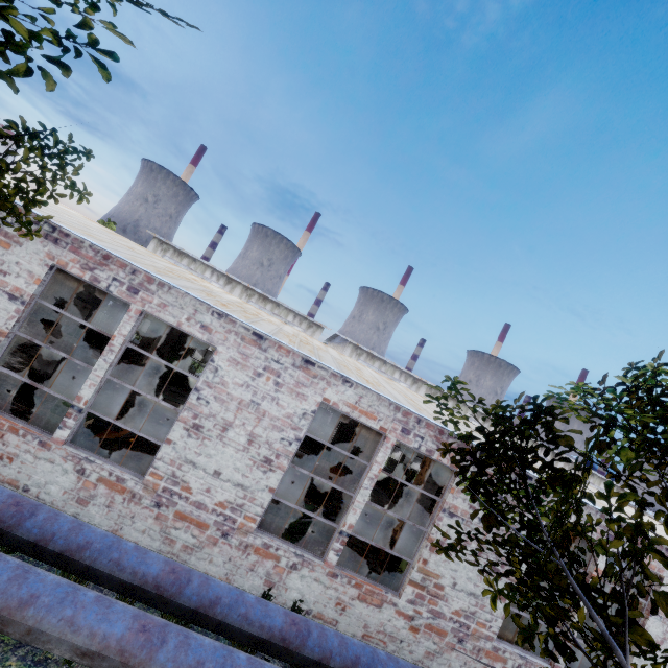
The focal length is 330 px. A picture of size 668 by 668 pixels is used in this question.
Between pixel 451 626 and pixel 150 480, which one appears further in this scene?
pixel 451 626

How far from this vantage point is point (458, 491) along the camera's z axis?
7867mm

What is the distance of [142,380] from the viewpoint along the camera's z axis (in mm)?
16781

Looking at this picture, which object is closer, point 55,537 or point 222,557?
point 55,537

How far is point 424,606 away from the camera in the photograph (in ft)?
25.1

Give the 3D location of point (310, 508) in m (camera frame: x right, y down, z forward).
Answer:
(-0.61, 4.58, 8.74)

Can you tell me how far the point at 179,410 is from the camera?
23.6ft

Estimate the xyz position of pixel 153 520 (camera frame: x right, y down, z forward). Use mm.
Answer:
(-3736, 3865, 6930)

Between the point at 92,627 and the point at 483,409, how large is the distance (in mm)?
5065

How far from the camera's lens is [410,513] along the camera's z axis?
10789 mm

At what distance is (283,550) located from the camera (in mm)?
7270

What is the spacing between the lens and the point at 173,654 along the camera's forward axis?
3898 mm

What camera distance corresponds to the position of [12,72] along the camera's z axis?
2.07m

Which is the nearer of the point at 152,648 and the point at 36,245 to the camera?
the point at 152,648

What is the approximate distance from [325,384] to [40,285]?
623cm

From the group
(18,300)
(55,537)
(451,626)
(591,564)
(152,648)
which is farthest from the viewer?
(591,564)

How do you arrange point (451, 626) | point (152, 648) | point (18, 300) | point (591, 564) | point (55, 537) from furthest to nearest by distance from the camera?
point (591, 564)
point (451, 626)
point (18, 300)
point (55, 537)
point (152, 648)

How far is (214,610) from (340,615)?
3.84 metres

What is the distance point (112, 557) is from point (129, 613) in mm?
1022

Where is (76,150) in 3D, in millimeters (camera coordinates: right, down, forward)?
(-4339, -3089, 5633)

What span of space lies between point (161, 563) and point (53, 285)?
17566mm

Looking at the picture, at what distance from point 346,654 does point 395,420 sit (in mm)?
4103

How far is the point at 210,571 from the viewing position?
7.05 m
